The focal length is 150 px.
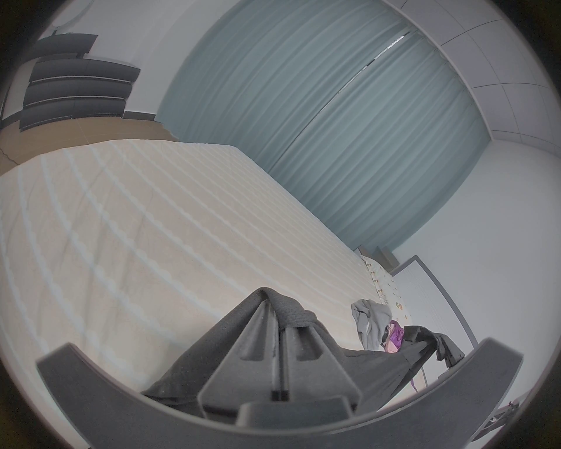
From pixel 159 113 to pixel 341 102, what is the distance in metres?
2.103

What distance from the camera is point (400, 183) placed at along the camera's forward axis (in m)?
1.257

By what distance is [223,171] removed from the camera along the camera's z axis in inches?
25.60

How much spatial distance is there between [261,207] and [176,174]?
1.176ft

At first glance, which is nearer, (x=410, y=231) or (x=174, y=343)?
(x=174, y=343)

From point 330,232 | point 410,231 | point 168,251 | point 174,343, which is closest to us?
point 174,343

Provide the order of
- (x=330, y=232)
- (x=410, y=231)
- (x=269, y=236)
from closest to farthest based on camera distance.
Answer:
1. (x=269, y=236)
2. (x=330, y=232)
3. (x=410, y=231)

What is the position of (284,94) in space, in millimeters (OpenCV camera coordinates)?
(42, -1173, 1108)

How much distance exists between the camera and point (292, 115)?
46.59 inches

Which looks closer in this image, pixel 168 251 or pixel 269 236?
pixel 168 251

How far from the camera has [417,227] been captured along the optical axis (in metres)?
1.411

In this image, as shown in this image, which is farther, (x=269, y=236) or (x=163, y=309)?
(x=269, y=236)

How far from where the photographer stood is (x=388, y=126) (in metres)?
1.058

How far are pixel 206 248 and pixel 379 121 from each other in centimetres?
163.8

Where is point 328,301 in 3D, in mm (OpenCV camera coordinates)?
(173, 274, 488)

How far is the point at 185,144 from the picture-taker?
58.3 centimetres

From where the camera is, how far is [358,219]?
4.914ft

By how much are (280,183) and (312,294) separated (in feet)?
3.935

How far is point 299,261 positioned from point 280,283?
0.168 m

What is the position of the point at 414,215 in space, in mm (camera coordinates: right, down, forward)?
(1530, -98, 1371)

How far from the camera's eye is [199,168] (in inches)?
20.67

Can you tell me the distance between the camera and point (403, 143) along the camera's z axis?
3.567 ft

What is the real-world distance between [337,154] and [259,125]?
77.7 cm
